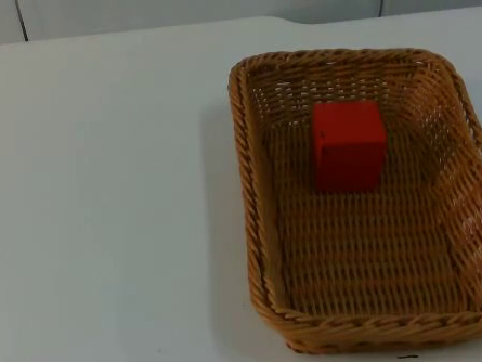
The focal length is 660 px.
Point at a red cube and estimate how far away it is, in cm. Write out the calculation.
Pixel: (348, 145)
Edges: (349, 101), (349, 192)
Size in pixels = 192 - 101 = 91 px
True size: about 7.2 cm
Depth = focal length * true size / size in pixels = 660 * 7.2 / 91 = 52.2 cm
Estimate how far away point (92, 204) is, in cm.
56.8
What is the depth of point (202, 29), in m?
0.738
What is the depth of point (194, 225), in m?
0.546
